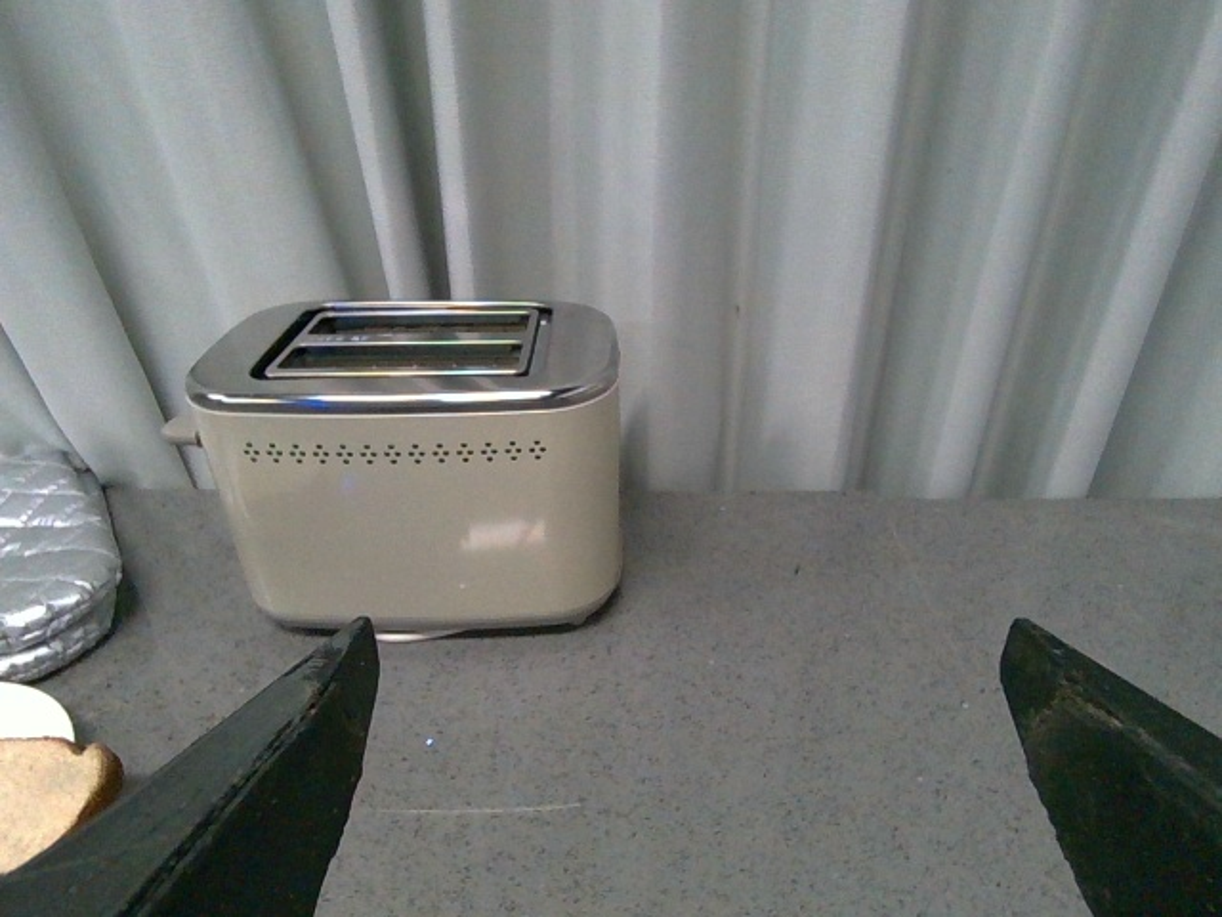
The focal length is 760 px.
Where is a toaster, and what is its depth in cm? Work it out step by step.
Position in the image: (413, 457)
Edges: (213, 470), (618, 464)
Span in pixels = √((618 - 213)² + (470 - 464)²) = 405 px
True span ≈ 23.4 cm
Depth = focal length × true span / span in pixels = 760 × 23.4 / 405 = 43.9 cm
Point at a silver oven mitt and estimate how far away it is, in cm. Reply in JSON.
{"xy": [58, 539], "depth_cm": 53.5}
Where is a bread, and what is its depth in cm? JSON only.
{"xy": [58, 784], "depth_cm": 37.7}
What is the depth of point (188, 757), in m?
0.07
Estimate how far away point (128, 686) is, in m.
0.47
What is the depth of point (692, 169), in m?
0.55
